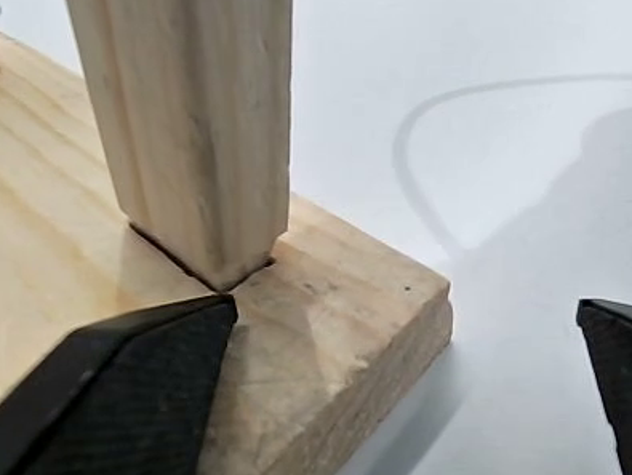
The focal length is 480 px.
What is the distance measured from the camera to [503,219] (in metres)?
0.144

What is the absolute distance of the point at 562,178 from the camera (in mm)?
153

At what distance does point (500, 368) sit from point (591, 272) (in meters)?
0.042

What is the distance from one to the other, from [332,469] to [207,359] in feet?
0.125

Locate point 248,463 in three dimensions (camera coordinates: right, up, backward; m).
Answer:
(-0.011, -0.037, -0.079)

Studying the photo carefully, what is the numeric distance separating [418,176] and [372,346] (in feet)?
0.295

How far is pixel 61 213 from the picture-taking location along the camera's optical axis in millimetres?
135

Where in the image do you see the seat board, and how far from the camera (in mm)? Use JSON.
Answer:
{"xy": [327, 287], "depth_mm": 104}

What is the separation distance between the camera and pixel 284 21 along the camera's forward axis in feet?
0.282

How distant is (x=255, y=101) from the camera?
0.090 metres

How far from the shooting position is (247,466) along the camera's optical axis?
0.079 m

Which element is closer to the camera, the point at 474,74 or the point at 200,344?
the point at 200,344

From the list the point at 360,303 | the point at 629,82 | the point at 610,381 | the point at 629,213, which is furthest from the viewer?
the point at 629,82

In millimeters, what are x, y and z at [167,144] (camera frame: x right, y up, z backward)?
(-27, 17, -97)

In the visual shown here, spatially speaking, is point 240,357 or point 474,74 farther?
point 474,74

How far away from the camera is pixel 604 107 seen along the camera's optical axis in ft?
0.576

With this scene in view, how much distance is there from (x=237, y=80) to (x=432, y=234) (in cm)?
8.0

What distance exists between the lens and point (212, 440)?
0.273 feet
